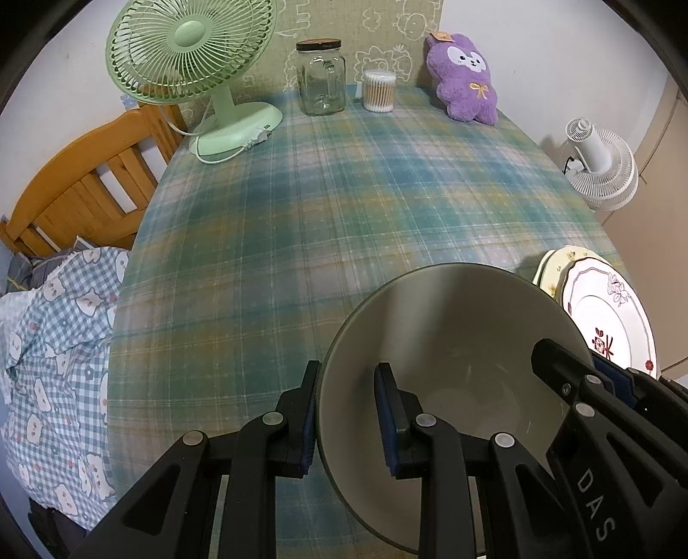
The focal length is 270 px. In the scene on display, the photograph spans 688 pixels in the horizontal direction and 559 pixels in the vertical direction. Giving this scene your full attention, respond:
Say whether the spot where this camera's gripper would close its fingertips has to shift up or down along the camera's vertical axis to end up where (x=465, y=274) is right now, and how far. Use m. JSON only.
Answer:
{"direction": "up", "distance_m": 0.046}

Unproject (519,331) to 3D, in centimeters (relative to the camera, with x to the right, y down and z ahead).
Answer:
(8.7, 1.6, 11.3)

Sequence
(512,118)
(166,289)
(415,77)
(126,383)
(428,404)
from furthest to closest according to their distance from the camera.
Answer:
(512,118), (415,77), (166,289), (126,383), (428,404)

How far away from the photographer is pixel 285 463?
61 mm

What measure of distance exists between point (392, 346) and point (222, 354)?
0.146 meters

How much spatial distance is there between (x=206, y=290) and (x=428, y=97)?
0.560 m

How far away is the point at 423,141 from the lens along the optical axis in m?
0.331

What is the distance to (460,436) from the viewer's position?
69mm

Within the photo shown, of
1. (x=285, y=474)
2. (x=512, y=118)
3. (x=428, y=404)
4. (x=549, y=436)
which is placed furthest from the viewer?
(x=512, y=118)

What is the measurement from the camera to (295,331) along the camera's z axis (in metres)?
0.204

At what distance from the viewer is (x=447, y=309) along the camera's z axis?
0.122m

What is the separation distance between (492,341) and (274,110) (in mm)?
469

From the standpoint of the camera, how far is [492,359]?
0.412ft

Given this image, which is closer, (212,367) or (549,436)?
(549,436)

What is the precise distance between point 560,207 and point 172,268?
0.516 metres

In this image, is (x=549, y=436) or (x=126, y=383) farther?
(x=126, y=383)

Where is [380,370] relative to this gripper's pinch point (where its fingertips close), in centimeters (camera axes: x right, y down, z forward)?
(1.4, -0.7, -2.7)

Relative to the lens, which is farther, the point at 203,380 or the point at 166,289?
the point at 166,289

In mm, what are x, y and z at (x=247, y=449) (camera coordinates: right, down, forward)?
(-27, 41, 60)

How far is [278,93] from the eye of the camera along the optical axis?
410 mm

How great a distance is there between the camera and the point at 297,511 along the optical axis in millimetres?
142

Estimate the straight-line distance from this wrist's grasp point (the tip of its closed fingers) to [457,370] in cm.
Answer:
6.1

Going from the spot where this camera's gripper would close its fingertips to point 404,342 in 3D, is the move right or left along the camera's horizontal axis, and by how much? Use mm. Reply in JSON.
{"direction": "right", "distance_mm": 27}

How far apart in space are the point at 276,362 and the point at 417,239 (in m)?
0.169

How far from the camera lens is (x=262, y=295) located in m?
0.218

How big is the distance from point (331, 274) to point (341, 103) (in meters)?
0.343

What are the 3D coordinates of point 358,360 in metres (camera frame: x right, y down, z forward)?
(0.005, 0.024, 0.103)
